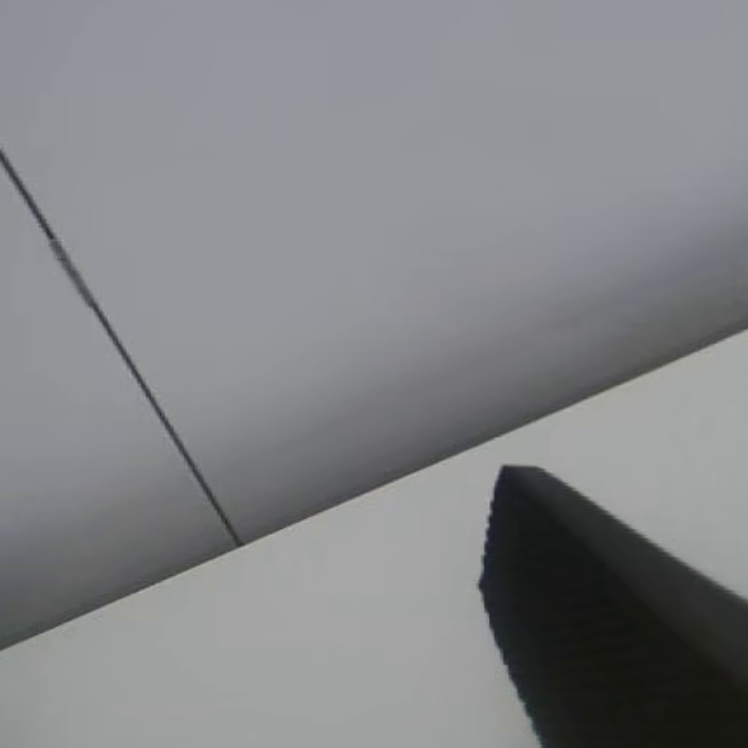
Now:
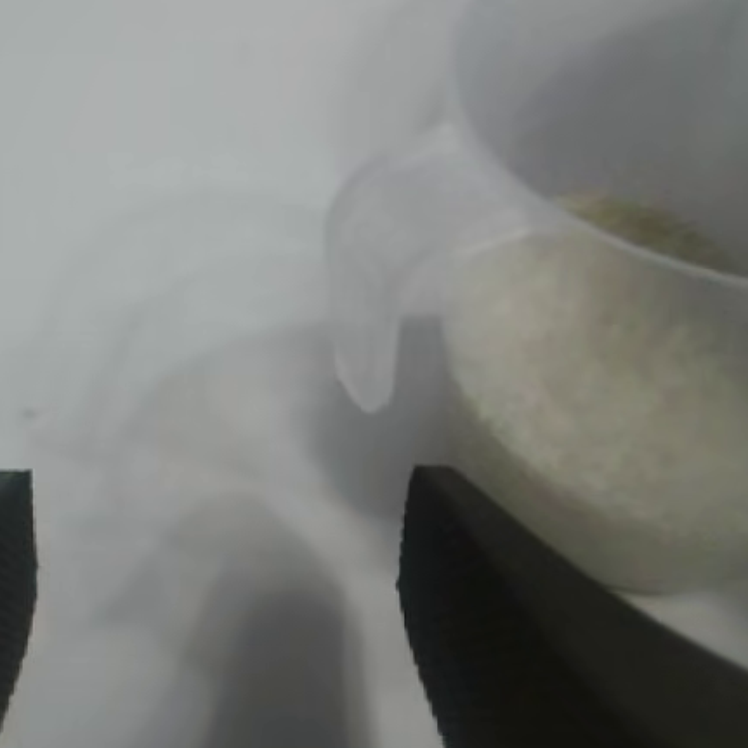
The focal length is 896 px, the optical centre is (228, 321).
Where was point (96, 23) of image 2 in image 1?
[313, 716]
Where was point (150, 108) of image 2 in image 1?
out of view
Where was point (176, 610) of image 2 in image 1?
out of view
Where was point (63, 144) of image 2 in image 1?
out of view
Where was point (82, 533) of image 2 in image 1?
out of view
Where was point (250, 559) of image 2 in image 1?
out of view
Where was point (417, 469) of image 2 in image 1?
on the gripper
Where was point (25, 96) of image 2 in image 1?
out of view
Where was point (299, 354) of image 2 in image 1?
out of view
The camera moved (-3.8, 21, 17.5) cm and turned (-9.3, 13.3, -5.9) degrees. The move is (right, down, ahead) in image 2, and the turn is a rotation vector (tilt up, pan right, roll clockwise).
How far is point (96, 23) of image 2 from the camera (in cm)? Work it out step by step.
Same point in image 1: (313, 716)
Lens distortion: small
With the camera's turn undone = (313, 716) rotated by (9.3, -13.3, 5.9) degrees = (73, 551)
Shift in y = 551 - 23 = 528 px
Pixels from centre = 551 - 321 = 230 px
Depth = (focal length * move down - pixels from centre * move ahead) / shift = (896 * 21 - 230 * 17.5) / 528 = (18816 - 4025) / 528 = 14791 / 528 = 28.0 cm
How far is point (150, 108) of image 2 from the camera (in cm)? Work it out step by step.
Same point in image 1: out of view, so can't triangulate
Depth: about 25.1 cm
